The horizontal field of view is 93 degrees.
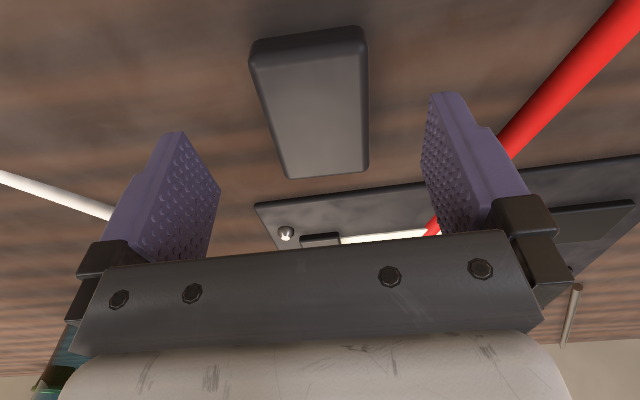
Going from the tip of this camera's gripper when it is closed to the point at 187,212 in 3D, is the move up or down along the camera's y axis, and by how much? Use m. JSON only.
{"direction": "down", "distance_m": 0.027}

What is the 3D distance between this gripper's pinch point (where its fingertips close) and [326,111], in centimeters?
4.6

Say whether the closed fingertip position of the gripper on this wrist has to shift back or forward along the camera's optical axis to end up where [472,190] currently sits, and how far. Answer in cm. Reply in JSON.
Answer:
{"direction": "back", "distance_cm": 4.8}

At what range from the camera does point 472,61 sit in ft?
0.562

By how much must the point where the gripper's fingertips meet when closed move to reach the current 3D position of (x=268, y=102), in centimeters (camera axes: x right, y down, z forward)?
(-2.3, -3.0, 3.1)

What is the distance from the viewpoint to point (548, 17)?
15.4 cm

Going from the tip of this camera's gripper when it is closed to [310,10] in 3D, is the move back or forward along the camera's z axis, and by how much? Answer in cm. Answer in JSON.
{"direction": "forward", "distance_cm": 2.0}

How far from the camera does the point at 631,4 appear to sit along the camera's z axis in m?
0.141

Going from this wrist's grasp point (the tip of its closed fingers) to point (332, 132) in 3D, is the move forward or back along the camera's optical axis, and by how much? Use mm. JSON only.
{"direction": "forward", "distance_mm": 48}

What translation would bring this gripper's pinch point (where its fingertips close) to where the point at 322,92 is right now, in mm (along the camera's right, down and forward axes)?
(6, -34, 27)

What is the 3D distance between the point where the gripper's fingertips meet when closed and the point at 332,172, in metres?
0.076

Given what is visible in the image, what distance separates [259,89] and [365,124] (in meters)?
0.062

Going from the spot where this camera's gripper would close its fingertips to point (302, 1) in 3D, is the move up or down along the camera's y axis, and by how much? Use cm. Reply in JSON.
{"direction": "up", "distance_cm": 7.4}

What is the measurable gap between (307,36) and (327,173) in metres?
0.085

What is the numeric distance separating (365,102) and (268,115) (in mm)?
54

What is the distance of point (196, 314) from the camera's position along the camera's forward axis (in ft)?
0.210

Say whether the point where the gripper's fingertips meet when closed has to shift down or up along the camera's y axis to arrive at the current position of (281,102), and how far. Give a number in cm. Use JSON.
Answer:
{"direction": "up", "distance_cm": 3.0}

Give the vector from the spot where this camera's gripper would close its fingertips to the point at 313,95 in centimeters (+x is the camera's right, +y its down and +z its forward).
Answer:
(0.1, -3.3, 2.8)

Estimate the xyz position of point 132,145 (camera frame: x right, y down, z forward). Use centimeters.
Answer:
(-13.3, -3.9, 21.4)

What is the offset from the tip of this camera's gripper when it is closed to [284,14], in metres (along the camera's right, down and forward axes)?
(-0.013, -0.070, 0.021)
